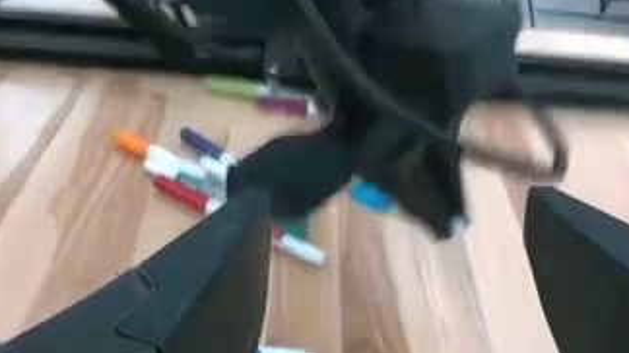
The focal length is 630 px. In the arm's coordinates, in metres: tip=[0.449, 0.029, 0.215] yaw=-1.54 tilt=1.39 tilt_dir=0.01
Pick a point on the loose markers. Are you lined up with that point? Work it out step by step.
Loose markers: pixel (183, 163)
Going straight down, the gripper lands: below the picture
Offset right in the picture ≈ -0.092 m
Offset up in the picture ≈ 0.288 m
Picture right, in the arm's axes = (cos(yaw), sin(yaw)) = (cos(-1.54), sin(-1.54)) = (0.031, -1.000)
Picture up, in the arm's axes = (-sin(yaw), cos(yaw)) = (1.000, 0.031)
Move = offset right * picture right + offset up * picture up = -0.092 * (0.031, -1.000) + 0.288 * (1.000, 0.031) = (0.285, 0.101) m
Target = tip + move = (0.449, 0.029) + (0.285, 0.101) = (0.734, 0.130) m
Length of the move = sqrt(0.285^2 + 0.101^2) = 0.302 m
Lined up (within 0.02 m)? 0.302 >= 0.02, so no
